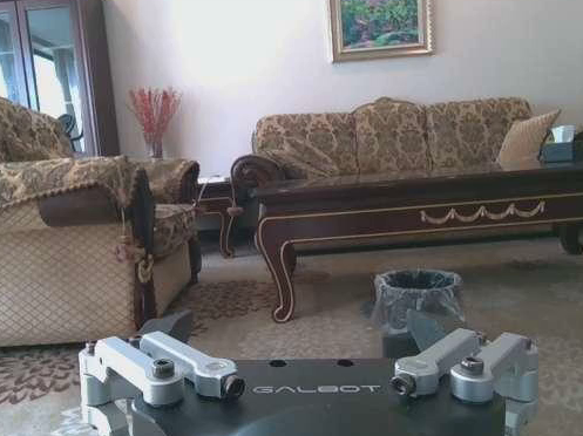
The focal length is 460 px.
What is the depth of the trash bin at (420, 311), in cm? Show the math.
Physical span ≈ 22.9 cm
Opposite edges: (370, 316), (460, 308)
Apparent span = √((460 - 370)² + (316 - 308)²) = 90 px
Depth = focal length · physical span / apparent span = 460 · 22.9 / 90 = 117.0 cm
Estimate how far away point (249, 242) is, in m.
3.423
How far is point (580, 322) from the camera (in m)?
1.524
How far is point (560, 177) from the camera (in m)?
1.663
